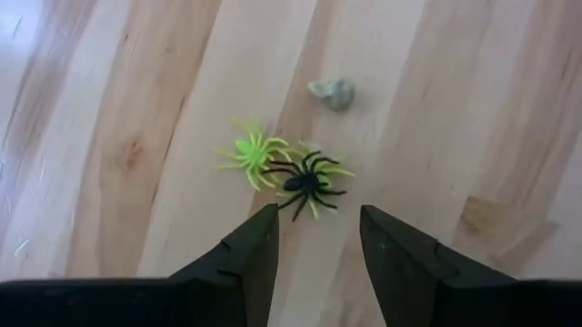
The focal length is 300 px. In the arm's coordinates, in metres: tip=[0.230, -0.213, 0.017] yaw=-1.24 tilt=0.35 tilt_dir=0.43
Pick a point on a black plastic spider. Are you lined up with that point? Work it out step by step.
Black plastic spider: at (304, 183)
Going straight down, the gripper lands at: (318, 208)
Offset right in the image ~ -0.006 m
Offset up in the image ~ 0.013 m
Image right, in the arm's axes = (cos(yaw), sin(yaw)) = (cos(-1.24), sin(-1.24)) = (0.325, -0.946)
Image up, in the arm's axes = (-sin(yaw), cos(yaw)) = (0.946, 0.325)
Move = offset right * image right + offset up * image up = -0.006 * (0.325, -0.946) + 0.013 * (0.946, 0.325) = (0.010, 0.010) m
New position = tip + move = (0.230, -0.213) + (0.010, 0.010) = (0.240, -0.203) m
Length of the move = sqrt(0.010**2 + 0.010**2) = 0.014 m
Lined up (within 0.02 m)? 0.014 < 0.02, so yes
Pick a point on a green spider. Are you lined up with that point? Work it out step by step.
Green spider: at (259, 148)
Going straight down, the gripper lands at: (318, 208)
Offset right in the image ~ -0.026 m
Offset up in the image ~ 0.028 m
Image right, in the arm's axes = (cos(yaw), sin(yaw)) = (cos(-1.24), sin(-1.24)) = (0.325, -0.946)
Image up, in the arm's axes = (-sin(yaw), cos(yaw)) = (0.946, 0.325)
Move = offset right * image right + offset up * image up = -0.026 * (0.325, -0.946) + 0.028 * (0.946, 0.325) = (0.018, 0.034) m
New position = tip + move = (0.230, -0.213) + (0.018, 0.034) = (0.248, -0.179) m
Length of the move = sqrt(0.018**2 + 0.034**2) = 0.038 m
Lined up (within 0.02 m)? 0.038 >= 0.02, so no
